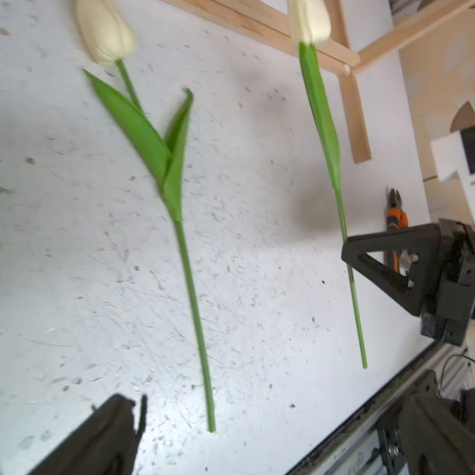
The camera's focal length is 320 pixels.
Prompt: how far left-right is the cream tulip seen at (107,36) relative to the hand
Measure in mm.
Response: For the cream tulip seen at (107,36): 117 mm to the left.

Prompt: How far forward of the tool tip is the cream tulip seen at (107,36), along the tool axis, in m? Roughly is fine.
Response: Estimated 0.20 m.

